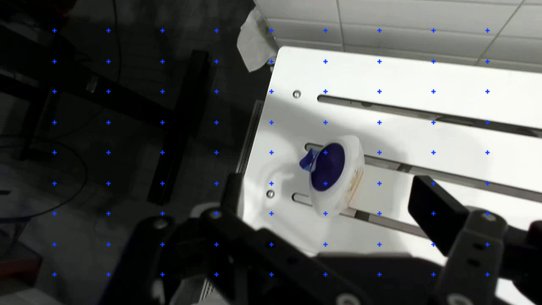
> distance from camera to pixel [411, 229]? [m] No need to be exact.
0.47
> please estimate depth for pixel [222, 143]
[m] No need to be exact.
1.13
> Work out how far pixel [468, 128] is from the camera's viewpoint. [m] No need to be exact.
0.46
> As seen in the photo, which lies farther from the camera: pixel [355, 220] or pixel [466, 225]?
pixel [355, 220]
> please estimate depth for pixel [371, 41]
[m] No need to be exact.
0.55
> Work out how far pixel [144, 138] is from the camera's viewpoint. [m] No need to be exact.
1.22
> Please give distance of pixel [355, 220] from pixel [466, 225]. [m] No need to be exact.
0.40
